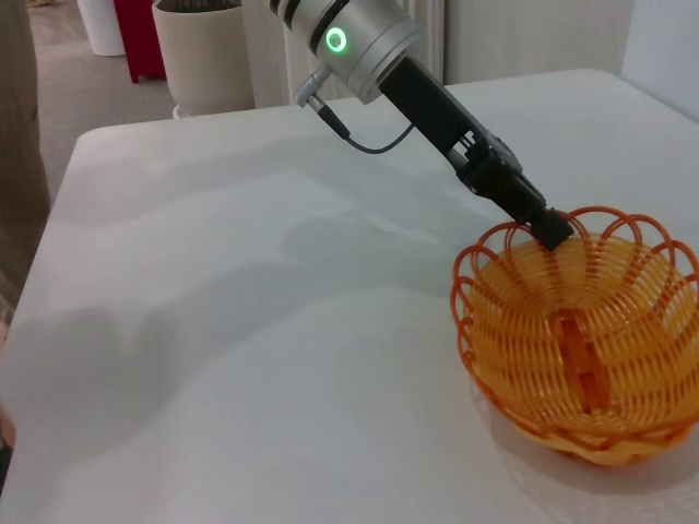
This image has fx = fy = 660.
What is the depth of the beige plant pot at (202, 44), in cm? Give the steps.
Real span ≈ 22.0 cm
Opposite edges: (164, 60), (246, 49)
Span in pixels = √((246 − 164)² + (60 − 49)²) = 83 px
Depth = focal length × real span / span in pixels = 660 × 22.0 / 83 = 174.9 cm
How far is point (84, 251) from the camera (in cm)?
49.1
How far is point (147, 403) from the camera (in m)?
0.358
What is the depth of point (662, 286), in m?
0.365
